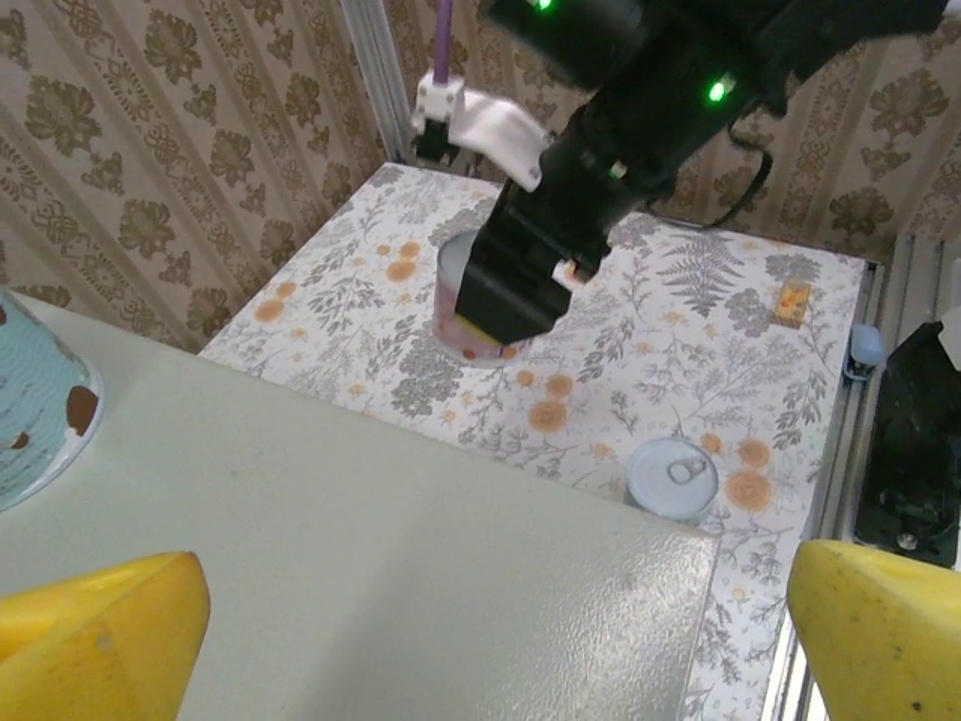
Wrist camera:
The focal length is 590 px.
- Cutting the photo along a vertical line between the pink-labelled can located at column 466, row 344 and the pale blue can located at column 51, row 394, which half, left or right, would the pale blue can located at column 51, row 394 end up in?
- Left.
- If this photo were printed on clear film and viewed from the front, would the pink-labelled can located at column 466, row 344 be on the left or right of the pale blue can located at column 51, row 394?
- Right.
